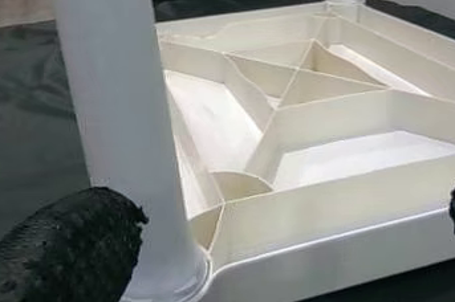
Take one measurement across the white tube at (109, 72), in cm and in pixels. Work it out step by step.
True size: about 3.3 cm
Edges: (70, 80), (159, 62)
Size in the image = sqrt((159 - 70)^2 + (80 - 62)^2) = 91 px
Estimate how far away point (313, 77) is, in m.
0.485
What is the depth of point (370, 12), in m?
0.714
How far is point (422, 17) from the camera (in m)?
0.803
